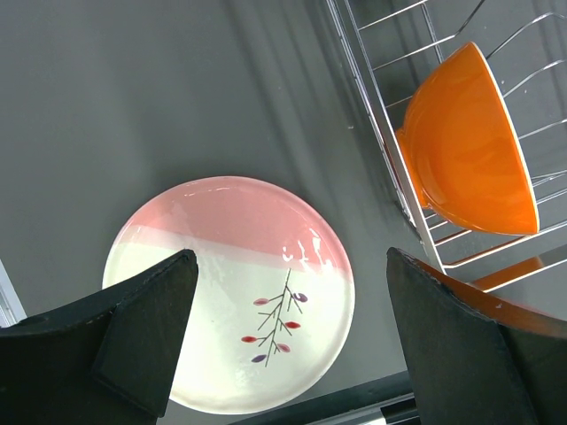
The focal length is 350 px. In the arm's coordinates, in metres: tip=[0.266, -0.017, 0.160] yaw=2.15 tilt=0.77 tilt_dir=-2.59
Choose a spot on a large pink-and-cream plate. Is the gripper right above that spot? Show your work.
Large pink-and-cream plate: pixel (270, 318)
Going straight down, the gripper lands at: (287, 220)
Gap right in the image ≈ -0.015 m
Gap up in the image ≈ -0.086 m
Image right, in the arm's axes = (cos(yaw), sin(yaw)) = (cos(2.15), sin(2.15)) = (-0.547, 0.837)
Image up, in the arm's axes = (-sin(yaw), cos(yaw)) = (-0.837, -0.547)
Move = gap right × image right + gap up × image up = -0.015 × (-0.547, 0.837) + (-0.086) × (-0.837, -0.547) = (0.080, 0.034) m
New position = tip + move = (0.266, -0.017) + (0.080, 0.034) = (0.346, 0.017) m
Length of the move = √(0.080² + 0.034²) = 0.087 m
Lined up (within 0.02 m)? 0.087 ≥ 0.02, so no
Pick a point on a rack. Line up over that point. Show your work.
Rack: pixel (508, 258)
Going straight down, the gripper lands at: (287, 220)
Gap right in the image ≈ 0.194 m
Gap up in the image ≈ -0.037 m
Image right, in the arm's axes = (cos(yaw), sin(yaw)) = (cos(2.15), sin(2.15)) = (-0.547, 0.837)
Image up, in the arm's axes = (-sin(yaw), cos(yaw)) = (-0.837, -0.547)
Move = gap right × image right + gap up × image up = 0.194 × (-0.547, 0.837) + (-0.037) × (-0.837, -0.547) = (-0.075, 0.183) m
New position = tip + move = (0.266, -0.017) + (-0.075, 0.183) = (0.191, 0.166) m
Length of the move = √((-0.075)² + 0.183²) = 0.198 m
Lined up already (within 0.02 m)? 0.198 ≥ 0.02, so no
